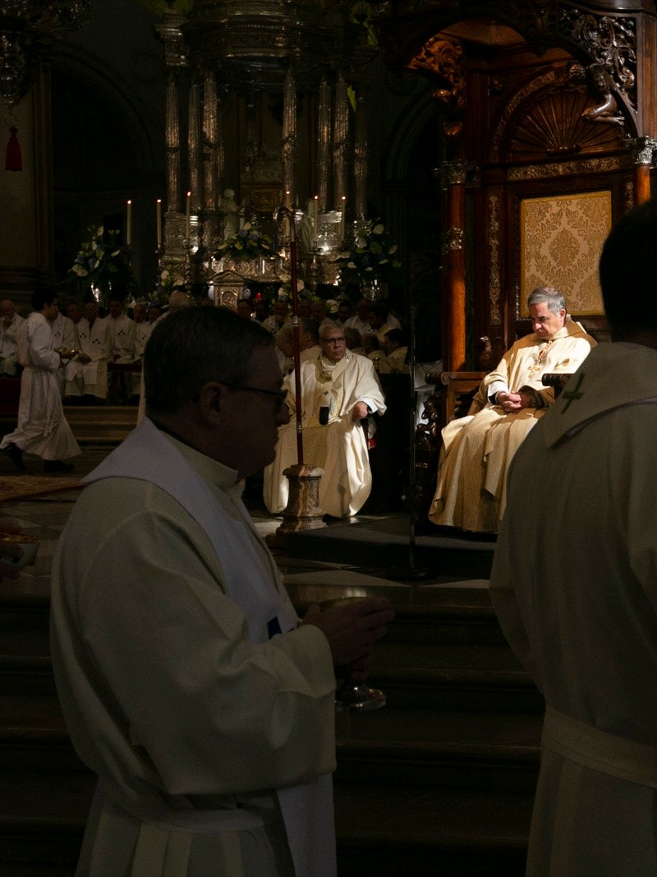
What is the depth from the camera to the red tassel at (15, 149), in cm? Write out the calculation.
Opposite edges: (13, 126), (13, 171)
True size across the view: about 37.7 cm
Size in the image = 171 - 126 = 45 px
Focal length: about 1130 px
Depth = focal length * true size / size in the image = 1130 * 37.7 / 45 = 946.7 cm
